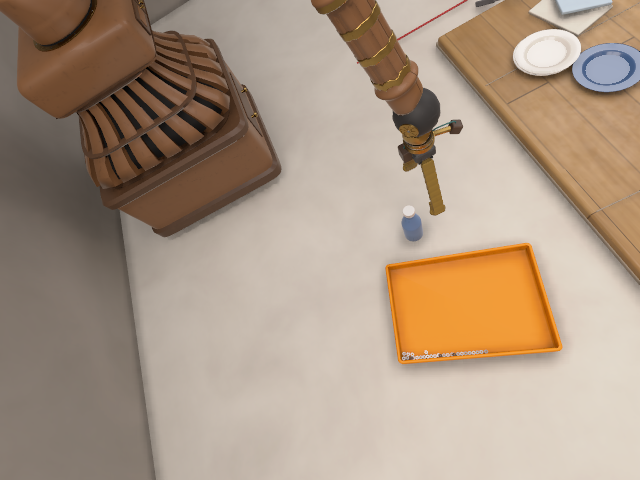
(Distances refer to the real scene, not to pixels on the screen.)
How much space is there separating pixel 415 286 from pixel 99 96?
1074mm

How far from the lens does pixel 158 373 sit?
1.316m

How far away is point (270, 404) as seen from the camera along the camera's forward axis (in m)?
1.150

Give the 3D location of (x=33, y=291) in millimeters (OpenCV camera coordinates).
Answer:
(-865, 156, 1097)

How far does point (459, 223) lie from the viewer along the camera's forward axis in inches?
45.79

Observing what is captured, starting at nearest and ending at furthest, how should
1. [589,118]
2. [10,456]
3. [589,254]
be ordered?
1. [10,456]
2. [589,254]
3. [589,118]

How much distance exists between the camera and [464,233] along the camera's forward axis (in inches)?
45.15

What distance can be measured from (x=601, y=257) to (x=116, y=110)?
1.438 meters

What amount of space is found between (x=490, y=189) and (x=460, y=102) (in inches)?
14.50

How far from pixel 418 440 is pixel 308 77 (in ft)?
4.715

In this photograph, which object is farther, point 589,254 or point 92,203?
point 92,203

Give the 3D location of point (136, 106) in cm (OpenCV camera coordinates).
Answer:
(-53.7, -39.0, 106.2)

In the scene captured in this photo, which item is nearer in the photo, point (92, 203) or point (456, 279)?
point (456, 279)

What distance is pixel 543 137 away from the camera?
1124 millimetres

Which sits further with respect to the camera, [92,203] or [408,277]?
[92,203]

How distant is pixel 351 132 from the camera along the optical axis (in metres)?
1.422

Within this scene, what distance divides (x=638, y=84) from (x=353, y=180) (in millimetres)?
904

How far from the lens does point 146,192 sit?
1225 mm

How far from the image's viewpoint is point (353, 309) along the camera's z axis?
1.173 m

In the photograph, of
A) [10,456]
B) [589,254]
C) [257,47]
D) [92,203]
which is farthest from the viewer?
[257,47]

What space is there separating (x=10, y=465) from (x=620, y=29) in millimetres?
2093

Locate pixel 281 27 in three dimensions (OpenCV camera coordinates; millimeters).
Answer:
(-188, -1038, 1774)

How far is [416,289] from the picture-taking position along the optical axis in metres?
1.125
